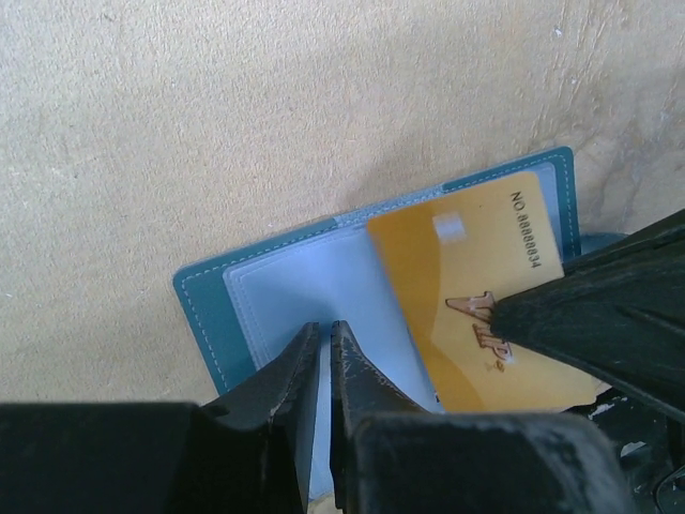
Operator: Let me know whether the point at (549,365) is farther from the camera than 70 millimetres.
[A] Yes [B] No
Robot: A
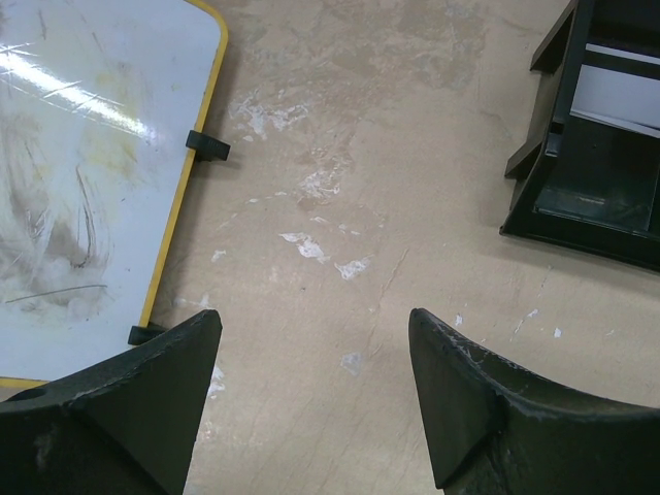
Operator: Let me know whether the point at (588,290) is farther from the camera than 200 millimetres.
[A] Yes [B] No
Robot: A
